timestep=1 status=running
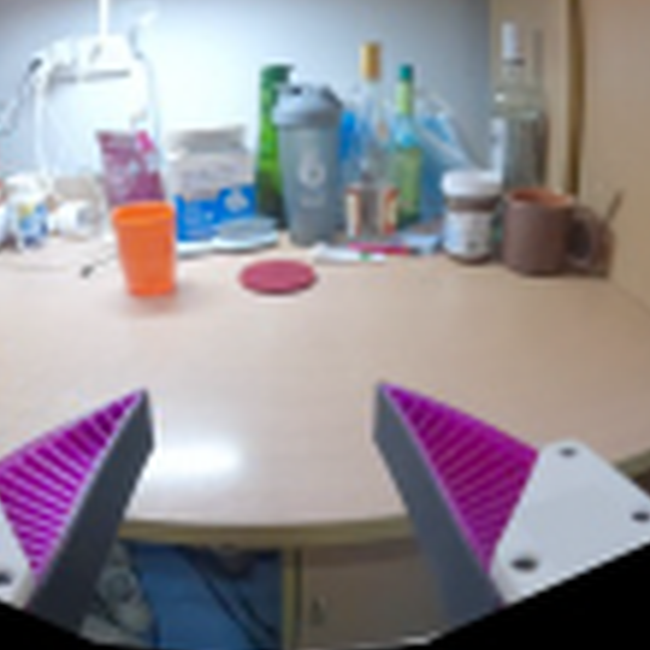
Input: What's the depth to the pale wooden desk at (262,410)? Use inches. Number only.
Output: 15.6
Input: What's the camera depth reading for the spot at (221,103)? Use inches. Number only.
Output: 34.8
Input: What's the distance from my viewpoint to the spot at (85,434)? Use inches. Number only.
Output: 4.8
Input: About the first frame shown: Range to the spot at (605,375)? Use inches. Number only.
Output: 16.2
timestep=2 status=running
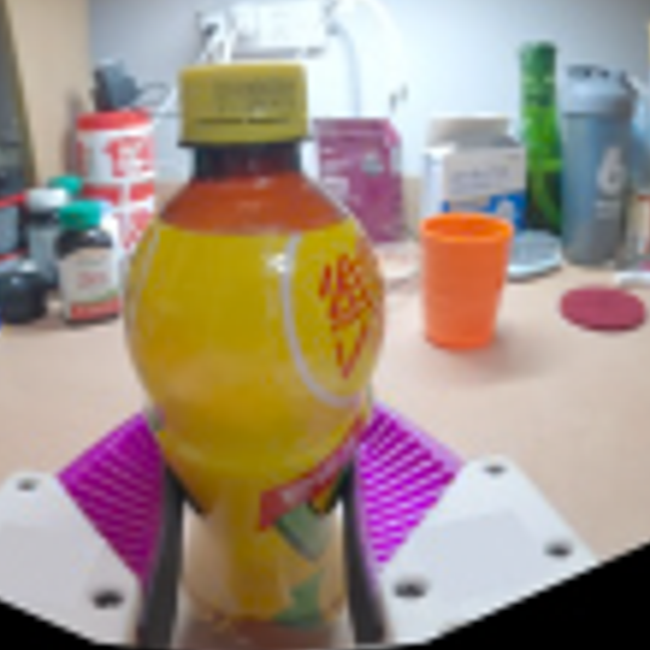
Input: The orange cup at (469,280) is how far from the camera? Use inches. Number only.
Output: 14.8
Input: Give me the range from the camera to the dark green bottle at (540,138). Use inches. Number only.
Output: 21.7
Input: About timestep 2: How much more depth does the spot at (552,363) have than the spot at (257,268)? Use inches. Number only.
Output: 11.4
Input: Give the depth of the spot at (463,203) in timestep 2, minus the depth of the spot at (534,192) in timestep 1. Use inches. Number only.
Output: -4.4
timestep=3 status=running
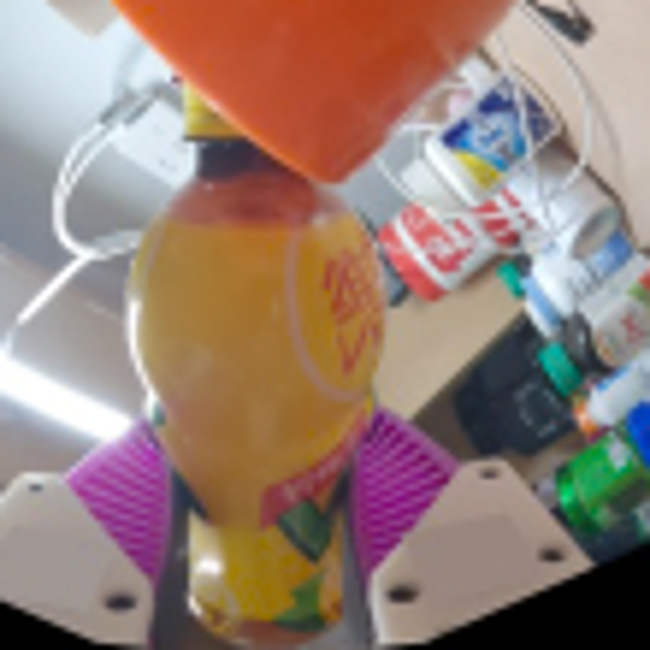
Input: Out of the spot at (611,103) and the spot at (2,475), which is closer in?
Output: spot at (611,103)
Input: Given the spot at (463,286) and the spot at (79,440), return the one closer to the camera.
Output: spot at (79,440)
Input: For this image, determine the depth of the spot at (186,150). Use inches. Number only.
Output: 21.2
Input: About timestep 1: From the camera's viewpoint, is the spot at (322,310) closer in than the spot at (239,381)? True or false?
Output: False
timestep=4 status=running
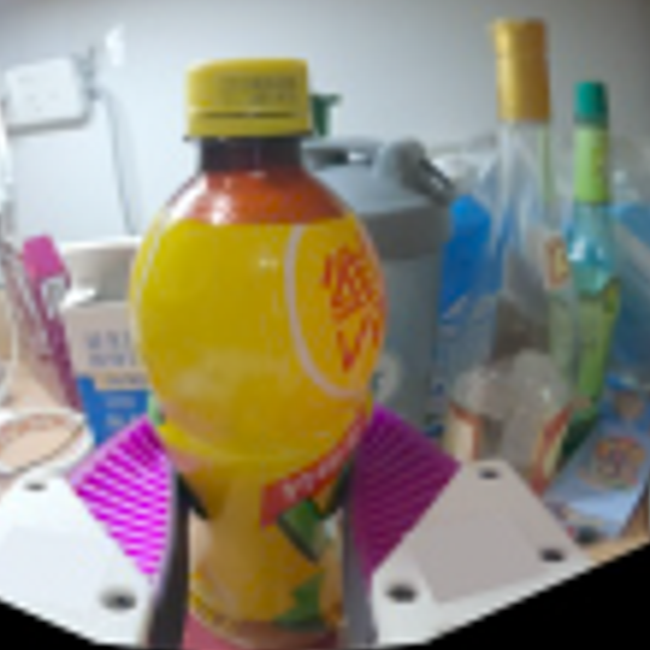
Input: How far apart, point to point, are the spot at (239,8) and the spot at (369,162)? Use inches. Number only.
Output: 13.9
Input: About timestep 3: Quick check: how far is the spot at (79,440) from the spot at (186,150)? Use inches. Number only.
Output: 13.1
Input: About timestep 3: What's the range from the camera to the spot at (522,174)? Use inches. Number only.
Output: 13.7
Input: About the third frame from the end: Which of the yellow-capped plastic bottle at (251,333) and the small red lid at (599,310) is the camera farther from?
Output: small red lid
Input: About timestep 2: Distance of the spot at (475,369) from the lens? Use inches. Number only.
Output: 14.9
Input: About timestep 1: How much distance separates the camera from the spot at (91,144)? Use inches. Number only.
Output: 34.8
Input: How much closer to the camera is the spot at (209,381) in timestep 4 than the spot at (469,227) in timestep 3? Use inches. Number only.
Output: 14.8
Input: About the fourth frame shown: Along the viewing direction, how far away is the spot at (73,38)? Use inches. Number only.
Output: 19.0
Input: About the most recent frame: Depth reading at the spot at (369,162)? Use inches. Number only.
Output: 9.6
